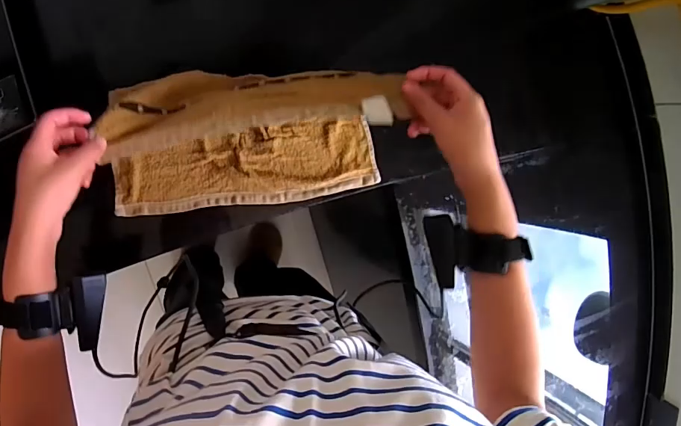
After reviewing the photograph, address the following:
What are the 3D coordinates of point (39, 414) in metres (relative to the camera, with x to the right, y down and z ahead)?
(-0.239, 0.153, 0.283)

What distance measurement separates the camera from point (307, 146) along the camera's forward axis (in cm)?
57.0

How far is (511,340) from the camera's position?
0.39 meters

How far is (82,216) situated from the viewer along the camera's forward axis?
0.67 m

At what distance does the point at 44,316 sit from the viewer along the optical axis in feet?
1.00

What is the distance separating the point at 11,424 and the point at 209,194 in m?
0.34

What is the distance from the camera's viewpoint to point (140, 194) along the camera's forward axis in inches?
19.99

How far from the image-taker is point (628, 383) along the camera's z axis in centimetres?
89.4

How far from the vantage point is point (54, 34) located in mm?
557

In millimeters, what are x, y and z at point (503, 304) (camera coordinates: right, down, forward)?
(151, 74, 398)

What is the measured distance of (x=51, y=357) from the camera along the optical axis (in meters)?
0.30

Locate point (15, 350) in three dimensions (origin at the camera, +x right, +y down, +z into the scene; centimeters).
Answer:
(-25.7, 9.9, 28.7)

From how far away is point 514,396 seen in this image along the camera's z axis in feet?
1.26
